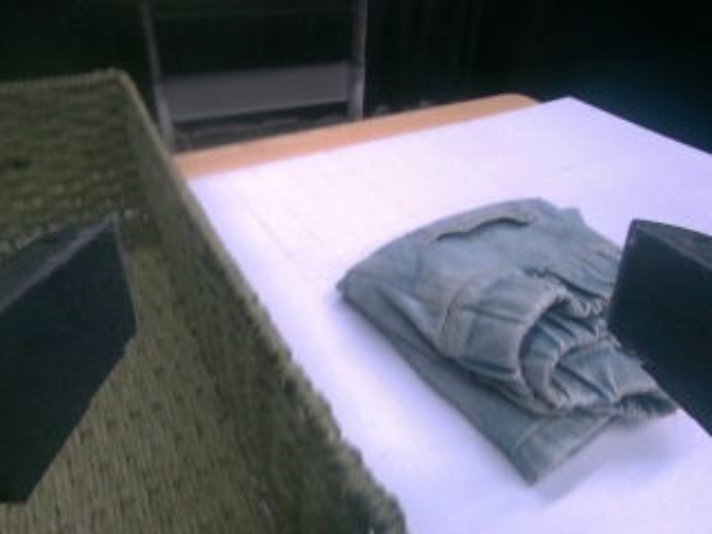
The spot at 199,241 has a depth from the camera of 20.1 centimetres.
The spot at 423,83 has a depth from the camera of 184.7 centimetres.
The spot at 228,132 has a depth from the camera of 167.6 centimetres.
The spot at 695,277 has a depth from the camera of 6.7 centimetres.
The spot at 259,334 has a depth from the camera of 14.9 centimetres.
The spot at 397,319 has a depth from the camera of 29.0 centimetres.
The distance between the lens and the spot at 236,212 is 41.7 centimetres.
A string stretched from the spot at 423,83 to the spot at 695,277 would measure 192.5 centimetres.
